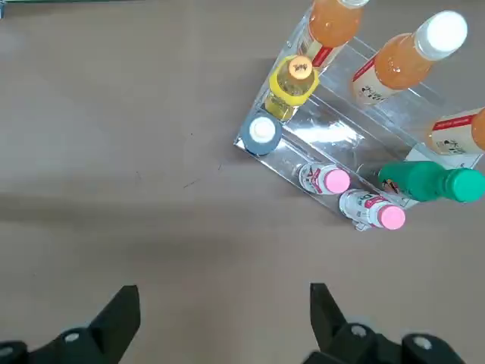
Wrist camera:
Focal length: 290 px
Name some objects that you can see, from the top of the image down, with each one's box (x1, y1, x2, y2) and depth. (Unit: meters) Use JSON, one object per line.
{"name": "yellow bottle", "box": [298, 0, 369, 72], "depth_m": 0.335}
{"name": "clear plastic tray", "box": [247, 10, 481, 209], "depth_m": 0.599}
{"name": "blue bottle white cap", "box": [415, 11, 468, 61], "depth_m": 0.274}
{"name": "yellow bottle", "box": [352, 11, 468, 105], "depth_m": 0.317}
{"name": "yellow bottle", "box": [264, 55, 319, 121], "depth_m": 0.371}
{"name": "yellow bottle", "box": [427, 108, 485, 155], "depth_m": 0.385}
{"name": "blue bottle white cap", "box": [239, 111, 282, 155], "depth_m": 0.448}
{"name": "green bottle", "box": [378, 162, 485, 202], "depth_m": 0.438}
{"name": "white bottle pink cap", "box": [324, 169, 350, 194], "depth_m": 0.471}
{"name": "white bottle pink cap", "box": [377, 206, 405, 230], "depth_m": 0.473}

